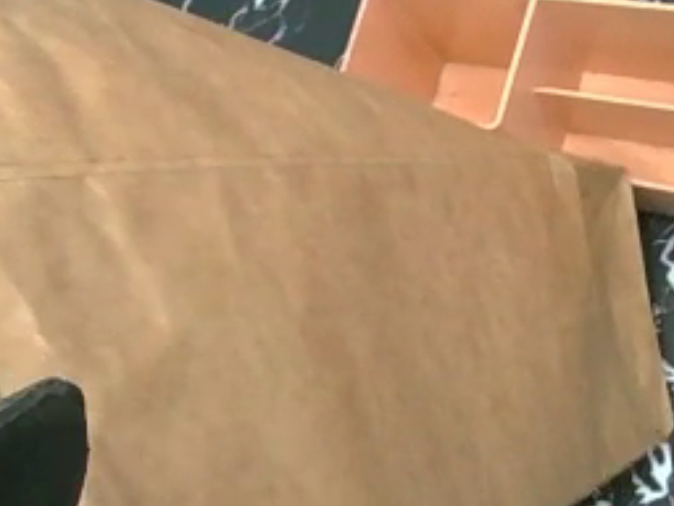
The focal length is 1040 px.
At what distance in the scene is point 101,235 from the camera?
0.20 metres

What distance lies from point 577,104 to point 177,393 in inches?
12.07

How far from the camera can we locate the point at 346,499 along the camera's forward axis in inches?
8.97

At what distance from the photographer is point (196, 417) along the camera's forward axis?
0.649ft

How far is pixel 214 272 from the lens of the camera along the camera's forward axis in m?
0.21

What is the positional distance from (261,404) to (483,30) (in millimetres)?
318

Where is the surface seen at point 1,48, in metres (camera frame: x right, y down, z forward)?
(-0.062, -0.038, 0.201)

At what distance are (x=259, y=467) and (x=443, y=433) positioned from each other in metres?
0.08

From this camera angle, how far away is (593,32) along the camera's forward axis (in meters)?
0.45

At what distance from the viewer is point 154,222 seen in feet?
0.68

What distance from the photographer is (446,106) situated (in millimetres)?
541

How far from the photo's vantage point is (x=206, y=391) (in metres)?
0.20

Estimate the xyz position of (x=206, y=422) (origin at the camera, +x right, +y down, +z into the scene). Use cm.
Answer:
(-2.4, 3.2, 19.9)

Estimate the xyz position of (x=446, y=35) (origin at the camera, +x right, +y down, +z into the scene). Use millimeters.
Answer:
(54, -107, 509)

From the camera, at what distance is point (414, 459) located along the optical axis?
25.6 centimetres
